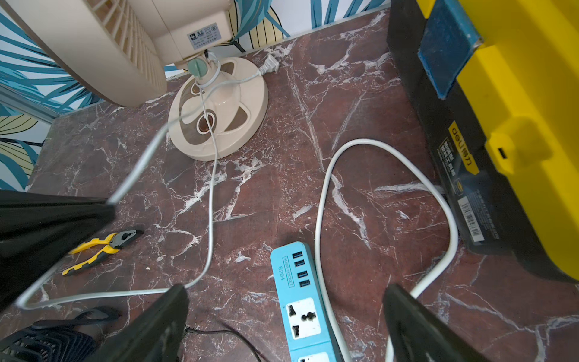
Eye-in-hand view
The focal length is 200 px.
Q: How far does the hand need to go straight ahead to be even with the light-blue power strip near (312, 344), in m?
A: 0.062 m.
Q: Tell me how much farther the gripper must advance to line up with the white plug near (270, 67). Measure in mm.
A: 399 mm.
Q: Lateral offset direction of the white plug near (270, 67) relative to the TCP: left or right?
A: Left.
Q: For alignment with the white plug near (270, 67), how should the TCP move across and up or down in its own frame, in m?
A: 0.032 m to the left; 0.091 m up.
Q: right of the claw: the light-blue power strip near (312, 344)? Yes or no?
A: Yes.
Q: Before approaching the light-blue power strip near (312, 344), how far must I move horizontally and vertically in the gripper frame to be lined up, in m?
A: 0.030 m to the right; 0.166 m down.
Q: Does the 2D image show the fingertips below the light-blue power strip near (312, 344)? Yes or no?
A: No.
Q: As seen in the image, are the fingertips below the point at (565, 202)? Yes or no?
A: Yes.
